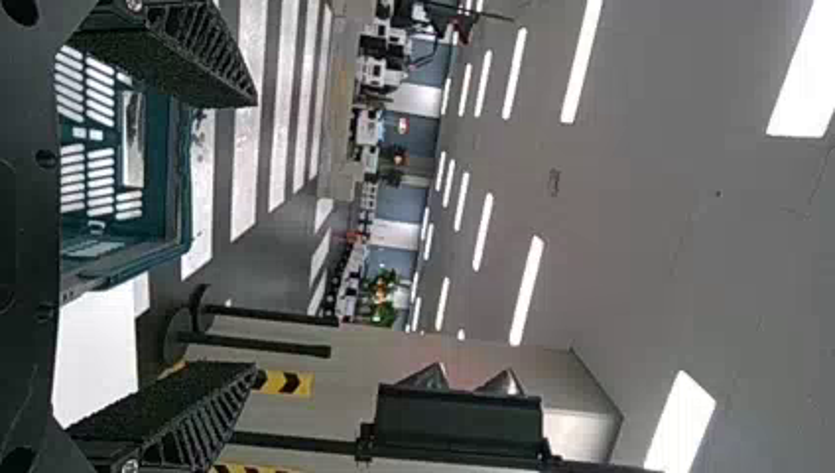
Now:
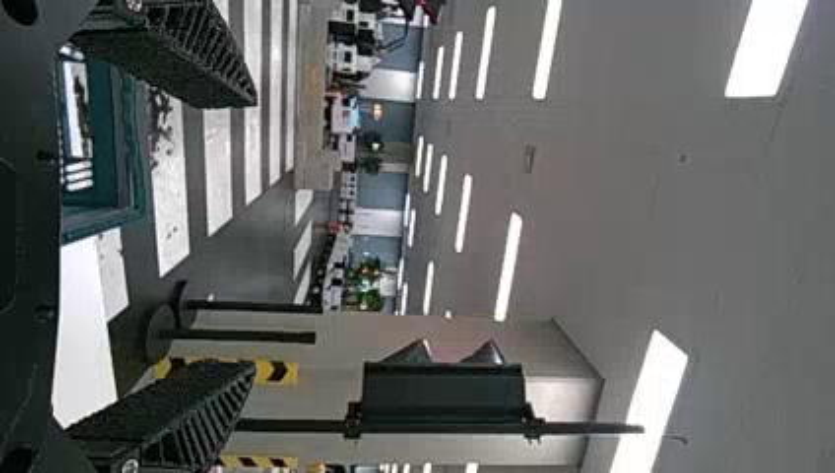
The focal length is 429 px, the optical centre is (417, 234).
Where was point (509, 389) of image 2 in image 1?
[526, 423]
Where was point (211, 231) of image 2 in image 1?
[234, 236]
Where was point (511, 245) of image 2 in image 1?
[530, 268]
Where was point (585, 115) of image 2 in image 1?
[616, 143]
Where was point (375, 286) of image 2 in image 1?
[388, 298]
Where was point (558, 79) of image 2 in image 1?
[588, 105]
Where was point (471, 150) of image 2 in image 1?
[495, 169]
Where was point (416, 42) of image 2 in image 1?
[444, 59]
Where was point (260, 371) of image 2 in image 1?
[272, 381]
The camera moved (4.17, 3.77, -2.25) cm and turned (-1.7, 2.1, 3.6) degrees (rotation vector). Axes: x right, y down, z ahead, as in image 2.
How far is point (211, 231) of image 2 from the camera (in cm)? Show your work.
Same point in image 1: (234, 236)
Lens distortion: small
With the camera's turn undone = (234, 236) rotated by (1.7, -2.1, -3.6) degrees = (215, 235)
Parallax in x = 215 - 211 = 4 px, too small to triangulate
Estimated depth ≈ 317.6 cm
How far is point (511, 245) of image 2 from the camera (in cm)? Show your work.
Same point in image 1: (530, 268)
Lens distortion: small
With the camera's turn undone = (530, 268) rotated by (1.7, -2.1, -3.6) degrees = (515, 248)
Parallax in x = 515 - 511 = 4 px, too small to triangulate
Estimated depth ≈ 452.3 cm
